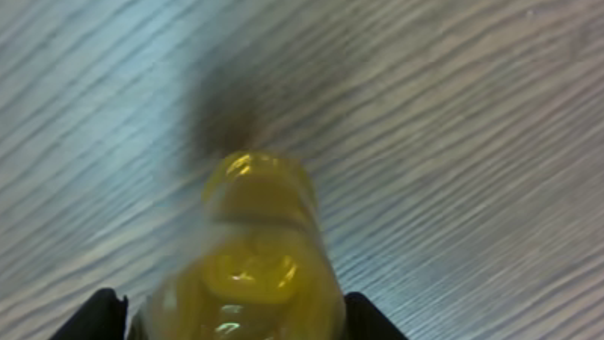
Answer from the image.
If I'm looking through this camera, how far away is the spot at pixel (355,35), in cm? I'd say 24.3 centimeters.
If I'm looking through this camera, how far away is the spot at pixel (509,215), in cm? I'd say 28.1 centimeters.
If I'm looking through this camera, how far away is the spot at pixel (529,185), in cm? I'd say 27.9 centimeters.
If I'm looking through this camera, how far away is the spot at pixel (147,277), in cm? I'd say 25.2 centimeters.
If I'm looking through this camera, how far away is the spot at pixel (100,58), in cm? I'd say 22.2 centimeters.
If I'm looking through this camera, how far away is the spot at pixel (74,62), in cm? I'd say 22.1 centimeters.
